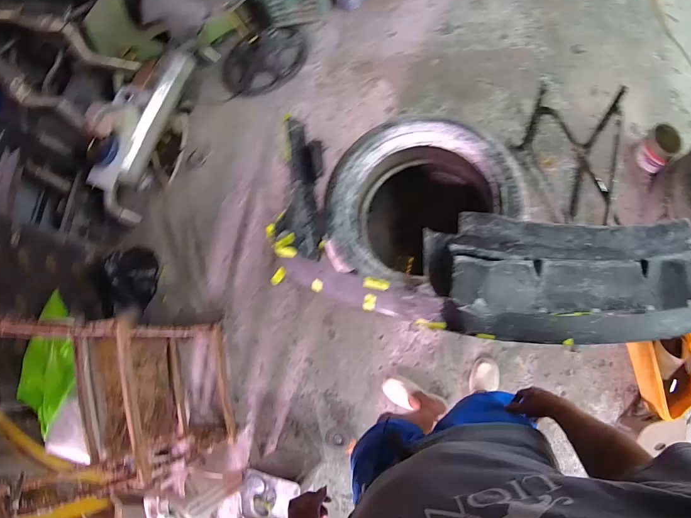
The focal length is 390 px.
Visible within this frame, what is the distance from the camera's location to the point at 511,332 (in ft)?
2.333

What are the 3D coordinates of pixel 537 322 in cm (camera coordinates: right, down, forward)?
(39.0, 13.3, 71.4)

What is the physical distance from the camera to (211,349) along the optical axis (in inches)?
65.85

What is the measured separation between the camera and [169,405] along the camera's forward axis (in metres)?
1.629

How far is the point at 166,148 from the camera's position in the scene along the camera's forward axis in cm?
182.2

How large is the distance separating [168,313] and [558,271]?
5.702 feet

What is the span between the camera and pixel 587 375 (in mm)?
1253

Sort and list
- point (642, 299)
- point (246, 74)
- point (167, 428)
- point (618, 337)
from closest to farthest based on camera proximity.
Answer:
1. point (618, 337)
2. point (642, 299)
3. point (167, 428)
4. point (246, 74)

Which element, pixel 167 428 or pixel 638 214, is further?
pixel 167 428

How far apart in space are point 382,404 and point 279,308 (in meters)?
0.572

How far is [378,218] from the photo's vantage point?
1555 mm

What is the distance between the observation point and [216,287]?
5.645ft

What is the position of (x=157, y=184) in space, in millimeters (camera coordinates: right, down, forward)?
(-1077, -410, 1980)

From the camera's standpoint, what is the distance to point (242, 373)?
1.608 m

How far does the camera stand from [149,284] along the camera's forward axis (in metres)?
1.820

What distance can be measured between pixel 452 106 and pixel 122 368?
5.339 ft

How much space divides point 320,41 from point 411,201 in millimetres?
1056

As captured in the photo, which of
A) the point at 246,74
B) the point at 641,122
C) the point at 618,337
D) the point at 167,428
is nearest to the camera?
the point at 618,337

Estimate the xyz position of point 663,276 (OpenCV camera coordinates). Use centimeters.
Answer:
(84.5, 5.7, 77.5)

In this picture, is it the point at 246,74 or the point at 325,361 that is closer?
the point at 325,361

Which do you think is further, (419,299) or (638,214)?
(638,214)

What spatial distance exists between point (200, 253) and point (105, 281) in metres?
0.541

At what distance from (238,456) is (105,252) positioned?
3.853 feet
